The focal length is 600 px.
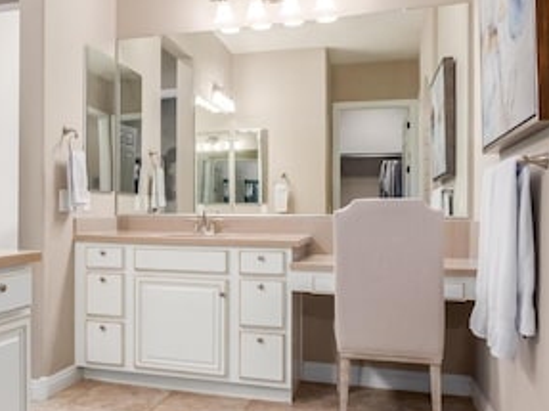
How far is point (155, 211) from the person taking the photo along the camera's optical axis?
142 inches

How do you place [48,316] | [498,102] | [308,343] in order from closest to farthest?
[498,102] < [48,316] < [308,343]

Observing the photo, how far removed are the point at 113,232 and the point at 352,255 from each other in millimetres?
1546

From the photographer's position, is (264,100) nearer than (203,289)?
No

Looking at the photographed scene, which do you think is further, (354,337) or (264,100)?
(264,100)

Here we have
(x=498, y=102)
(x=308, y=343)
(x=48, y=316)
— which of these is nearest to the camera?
(x=498, y=102)

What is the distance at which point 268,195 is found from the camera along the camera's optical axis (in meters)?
3.51

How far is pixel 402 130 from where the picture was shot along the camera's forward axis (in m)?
3.42

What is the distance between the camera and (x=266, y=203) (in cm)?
351

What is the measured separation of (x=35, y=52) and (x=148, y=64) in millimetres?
856

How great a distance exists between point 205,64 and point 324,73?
0.69m

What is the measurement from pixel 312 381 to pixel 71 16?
2.44m

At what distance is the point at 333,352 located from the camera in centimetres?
344

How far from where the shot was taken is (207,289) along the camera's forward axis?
2.99 meters

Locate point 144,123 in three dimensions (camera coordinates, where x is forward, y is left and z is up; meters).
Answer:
(3.60, 0.81, 0.51)

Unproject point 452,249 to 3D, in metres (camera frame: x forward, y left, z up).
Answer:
(3.33, -0.89, -0.23)

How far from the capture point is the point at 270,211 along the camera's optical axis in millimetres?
3507

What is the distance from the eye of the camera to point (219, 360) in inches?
118

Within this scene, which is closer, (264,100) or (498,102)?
(498,102)

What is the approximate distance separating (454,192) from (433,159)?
20 centimetres

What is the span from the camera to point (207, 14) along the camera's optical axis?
3.56 m

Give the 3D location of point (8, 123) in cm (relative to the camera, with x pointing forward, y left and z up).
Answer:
(402, 190, 59)

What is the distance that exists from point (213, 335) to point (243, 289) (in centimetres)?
29
